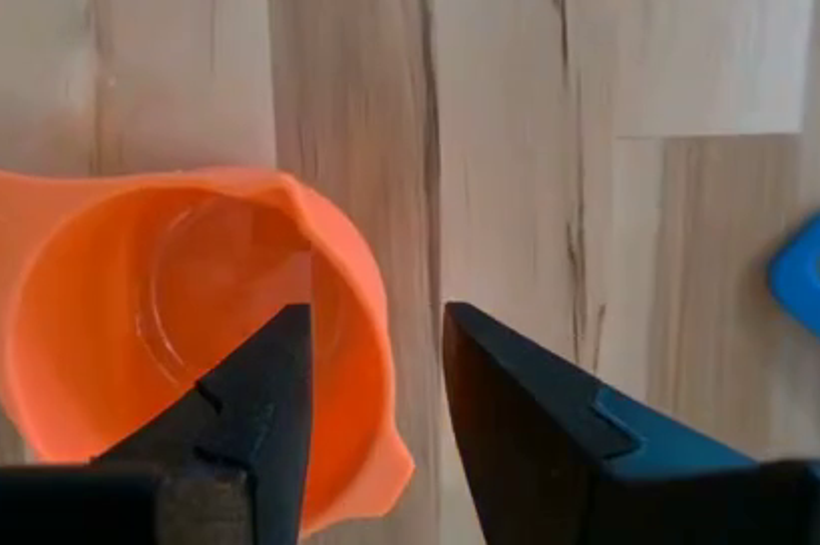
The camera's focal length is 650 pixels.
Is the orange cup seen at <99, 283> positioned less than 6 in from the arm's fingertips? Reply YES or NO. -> YES
